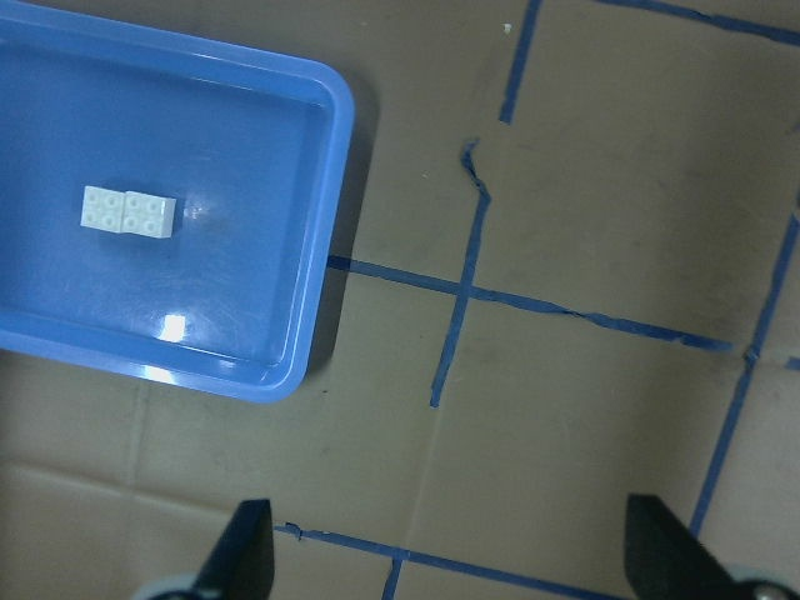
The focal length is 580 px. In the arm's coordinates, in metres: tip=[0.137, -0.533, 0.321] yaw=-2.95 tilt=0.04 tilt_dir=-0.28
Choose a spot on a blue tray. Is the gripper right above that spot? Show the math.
Blue tray: pixel (229, 130)
Going straight down, the gripper lands at: (430, 332)
Gap right in the picture ≈ -0.158 m
Gap up in the picture ≈ 0.167 m
Picture right, in the arm's axes = (cos(yaw), sin(yaw)) = (cos(-2.95), sin(-2.95)) = (-0.982, -0.190)
Picture up, in the arm's axes = (-sin(yaw), cos(yaw)) = (0.190, -0.982)
Move = gap right × picture right + gap up × picture up = -0.158 × (-0.982, -0.190) + 0.167 × (0.190, -0.982) = (0.187, -0.134) m
New position = tip + move = (0.137, -0.533) + (0.187, -0.134) = (0.324, -0.667) m
Distance to move = √(0.187² + (-0.134)²) = 0.230 m
Lined up (within 0.02 m)? 0.230 ≥ 0.02, so no
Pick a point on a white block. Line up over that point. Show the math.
White block: pixel (104, 205)
Going straight down, the gripper lands at: (430, 332)
Gap right in the picture ≈ -0.257 m
Gap up in the picture ≈ 0.109 m
Picture right, in the arm's axes = (cos(yaw), sin(yaw)) = (cos(-2.95), sin(-2.95)) = (-0.982, -0.190)
Picture up, in the arm's axes = (-sin(yaw), cos(yaw)) = (0.190, -0.982)
Move = gap right × picture right + gap up × picture up = -0.257 × (-0.982, -0.190) + 0.109 × (0.190, -0.982) = (0.273, -0.058) m
New position = tip + move = (0.137, -0.533) + (0.273, -0.058) = (0.410, -0.591) m
Distance to move = √(0.273² + (-0.058)²) = 0.279 m
Already lined up (within 0.02 m)? 0.279 ≥ 0.02, so no
